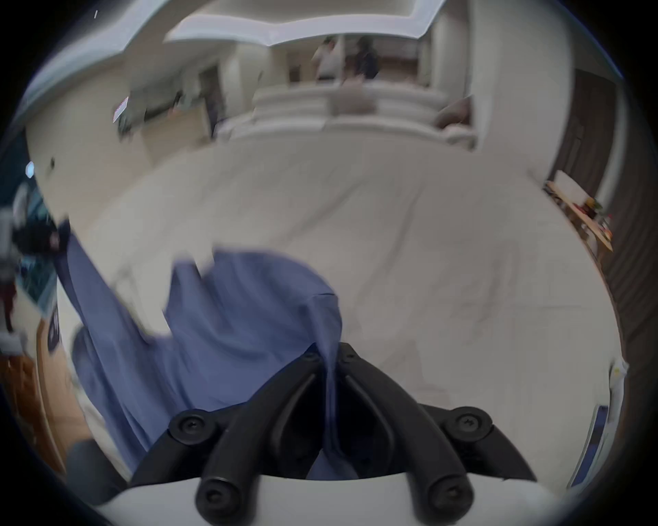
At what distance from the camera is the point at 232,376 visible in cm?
16.6

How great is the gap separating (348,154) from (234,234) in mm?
363

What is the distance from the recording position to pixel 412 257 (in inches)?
8.66

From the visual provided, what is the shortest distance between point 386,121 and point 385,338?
1970 mm

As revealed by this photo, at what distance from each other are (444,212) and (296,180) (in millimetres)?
278

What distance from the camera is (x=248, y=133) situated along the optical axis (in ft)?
5.444

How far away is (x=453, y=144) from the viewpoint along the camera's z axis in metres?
1.190

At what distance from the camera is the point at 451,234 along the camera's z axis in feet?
0.798

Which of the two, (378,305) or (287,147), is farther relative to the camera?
(287,147)

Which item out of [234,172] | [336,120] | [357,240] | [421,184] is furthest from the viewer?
[336,120]

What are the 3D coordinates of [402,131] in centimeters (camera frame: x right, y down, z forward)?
(60.6, -108.9, 129.8)

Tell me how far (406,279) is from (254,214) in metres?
0.245

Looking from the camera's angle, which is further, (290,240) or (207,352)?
(290,240)

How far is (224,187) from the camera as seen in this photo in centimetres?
37.6

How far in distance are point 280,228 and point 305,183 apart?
13.7 cm

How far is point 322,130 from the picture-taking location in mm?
1520

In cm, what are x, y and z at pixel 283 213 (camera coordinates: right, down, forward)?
(-6.9, -7.7, 28.9)

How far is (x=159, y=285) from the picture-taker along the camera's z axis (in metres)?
0.212

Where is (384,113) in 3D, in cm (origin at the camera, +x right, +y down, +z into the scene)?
(58.0, -155.2, 158.1)

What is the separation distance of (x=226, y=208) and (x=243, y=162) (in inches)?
10.16

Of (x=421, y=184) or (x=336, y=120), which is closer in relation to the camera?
(x=421, y=184)

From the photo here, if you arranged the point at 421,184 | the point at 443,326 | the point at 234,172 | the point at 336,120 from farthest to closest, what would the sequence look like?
1. the point at 336,120
2. the point at 234,172
3. the point at 421,184
4. the point at 443,326

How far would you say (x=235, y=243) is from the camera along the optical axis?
0.252 metres
